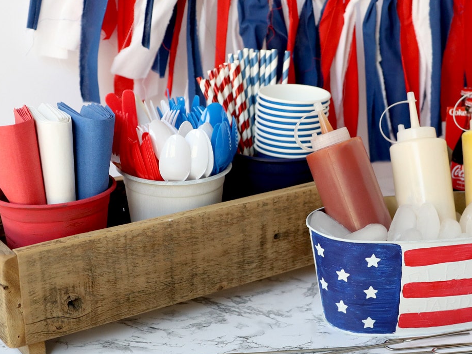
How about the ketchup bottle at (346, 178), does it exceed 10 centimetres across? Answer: No
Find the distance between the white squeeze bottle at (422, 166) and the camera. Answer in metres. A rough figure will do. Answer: 0.92
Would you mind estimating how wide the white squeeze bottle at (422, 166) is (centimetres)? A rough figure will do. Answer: 6
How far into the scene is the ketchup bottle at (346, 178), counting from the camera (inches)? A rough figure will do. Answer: 35
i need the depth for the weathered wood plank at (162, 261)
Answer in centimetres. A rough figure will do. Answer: 88
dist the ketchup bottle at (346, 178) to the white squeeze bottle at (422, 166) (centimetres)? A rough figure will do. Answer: 8
